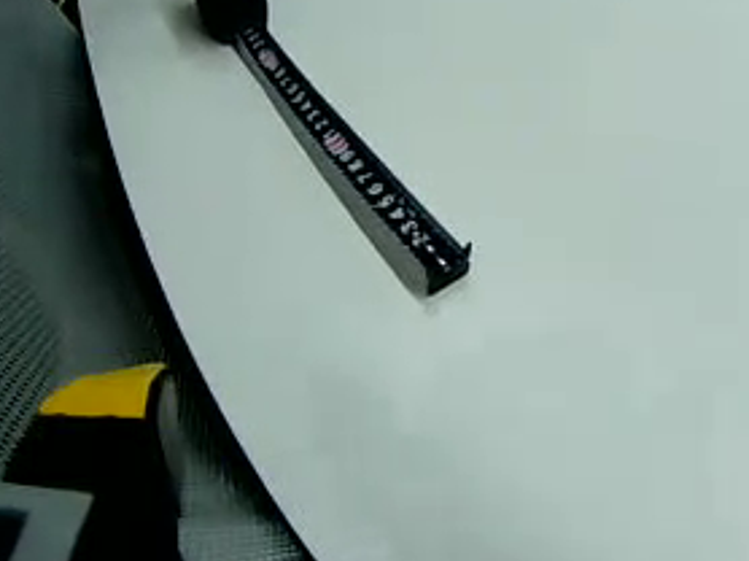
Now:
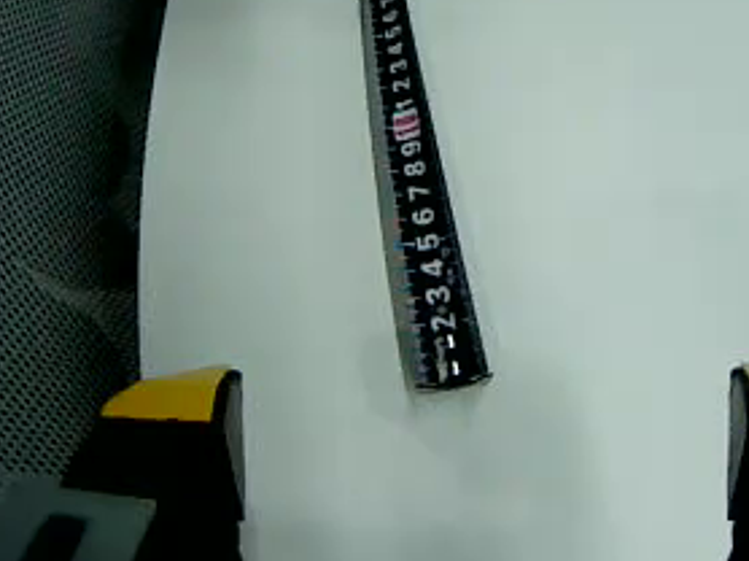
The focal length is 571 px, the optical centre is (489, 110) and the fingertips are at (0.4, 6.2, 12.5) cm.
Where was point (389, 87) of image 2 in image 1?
[313, 128]
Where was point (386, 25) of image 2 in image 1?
[292, 94]
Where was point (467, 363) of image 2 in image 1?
[451, 256]
